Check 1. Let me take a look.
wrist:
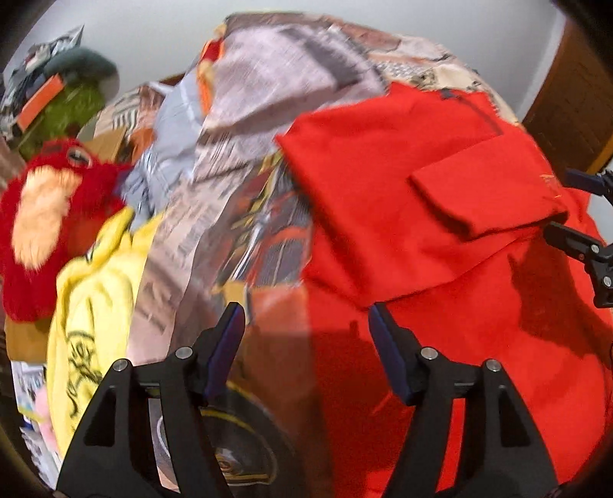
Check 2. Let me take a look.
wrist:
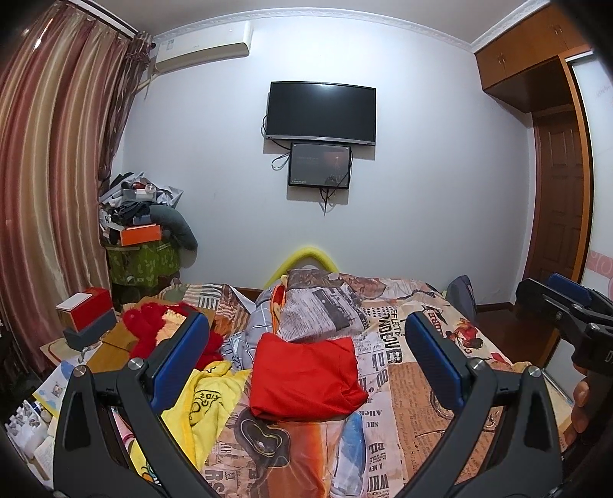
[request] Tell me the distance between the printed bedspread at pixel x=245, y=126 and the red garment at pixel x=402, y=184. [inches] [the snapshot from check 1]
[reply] 8.1 inches
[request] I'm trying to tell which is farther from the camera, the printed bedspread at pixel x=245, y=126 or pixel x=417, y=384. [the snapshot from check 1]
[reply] The printed bedspread at pixel x=245, y=126
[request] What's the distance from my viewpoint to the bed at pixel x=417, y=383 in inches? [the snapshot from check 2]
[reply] 16.4 inches
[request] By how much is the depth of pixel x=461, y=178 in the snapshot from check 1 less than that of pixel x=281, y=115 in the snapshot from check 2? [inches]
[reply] 45.6 inches
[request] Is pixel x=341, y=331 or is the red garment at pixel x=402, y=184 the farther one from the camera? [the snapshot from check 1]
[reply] The red garment at pixel x=402, y=184
